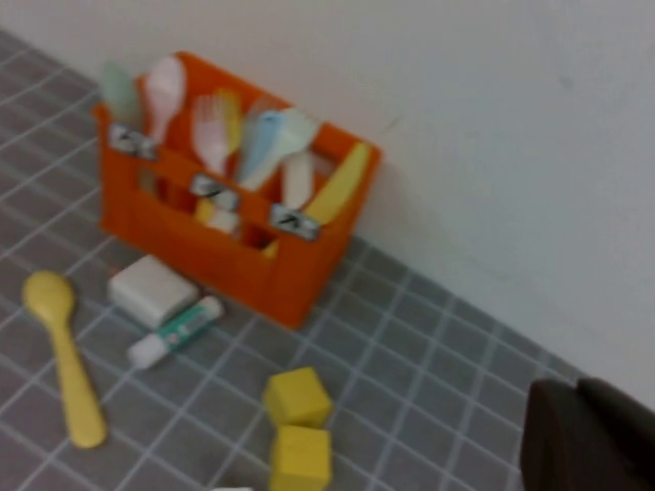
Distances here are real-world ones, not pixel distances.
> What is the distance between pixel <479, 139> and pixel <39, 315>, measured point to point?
They're about 380 millimetres apart.
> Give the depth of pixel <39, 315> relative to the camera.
484 millimetres or so.
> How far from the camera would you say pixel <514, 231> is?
About 558 millimetres from the camera.
